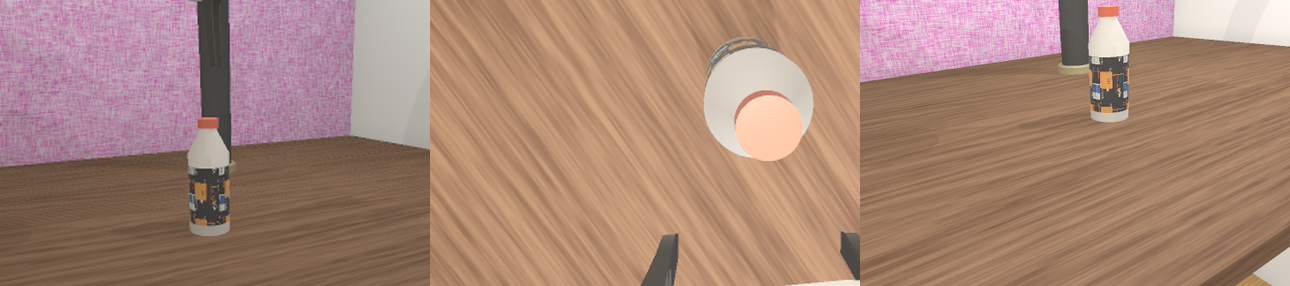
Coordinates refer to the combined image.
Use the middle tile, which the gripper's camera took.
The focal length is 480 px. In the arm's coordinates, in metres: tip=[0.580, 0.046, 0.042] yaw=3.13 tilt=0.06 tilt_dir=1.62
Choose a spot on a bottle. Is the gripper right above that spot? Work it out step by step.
Bottle: pixel (763, 110)
Where the gripper would land: (740, 144)
Gap right in the picture ≈ 0.009 m
Gap up in the picture ≈ 0.025 m
Picture right, in the arm's axes = (cos(yaw), sin(yaw)) = (cos(3.13), sin(3.13)) = (-1.000, 0.012)
Picture up, in the arm's axes = (-sin(yaw), cos(yaw)) = (-0.012, -1.000)
Move = gap right * picture right + gap up * picture up = 0.009 * (-1.000, 0.012) + 0.025 * (-0.012, -1.000) = (-0.009, -0.025) m
Goal = tip + move = (0.580, 0.046) + (-0.009, -0.025) = (0.571, 0.021) m
Length of the move = sqrt((-0.009)^2 + (-0.025)^2) = 0.027 m
Lined up (within 0.02 m)? 0.027 >= 0.02, so no
